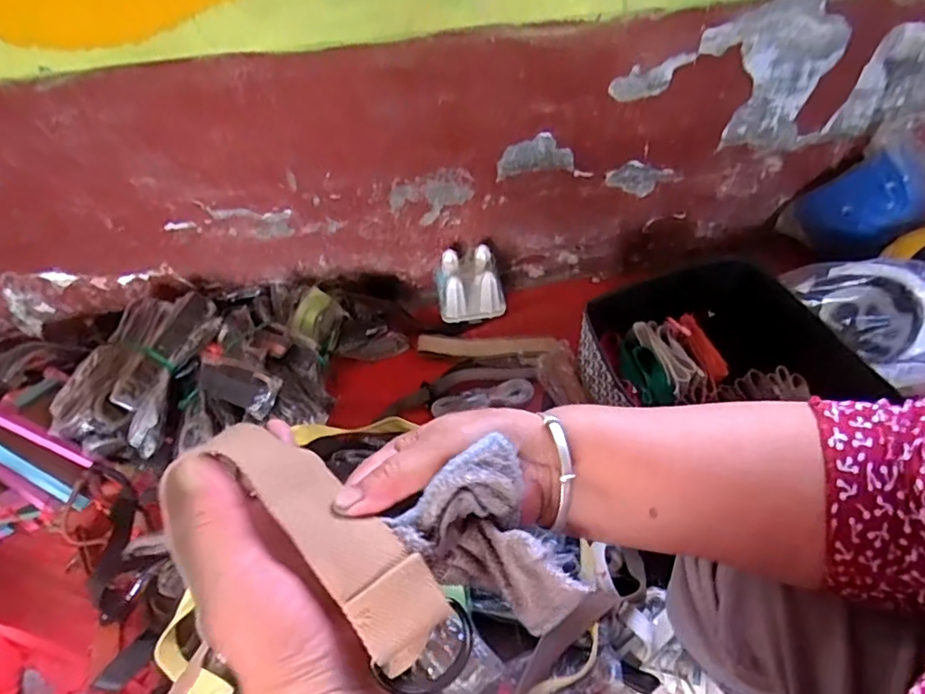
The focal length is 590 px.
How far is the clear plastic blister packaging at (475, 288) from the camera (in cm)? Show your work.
Edge pixels: (449, 247), (461, 322)
Real size ≈ 14.4 cm
Apparent size = √((461 - 449)² + (322 - 247)²) = 76 px
Depth = focal length · real size / apparent size = 590 · 14.4 / 76 = 111.8 cm
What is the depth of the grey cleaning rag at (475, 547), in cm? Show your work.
Edge pixels: (438, 471), (570, 614)
Real size ≈ 9.3 cm
Apparent size = √((570 - 438)² + (614 - 471)²) = 195 px
Depth = focal length · real size / apparent size = 590 · 9.3 / 195 = 28.1 cm
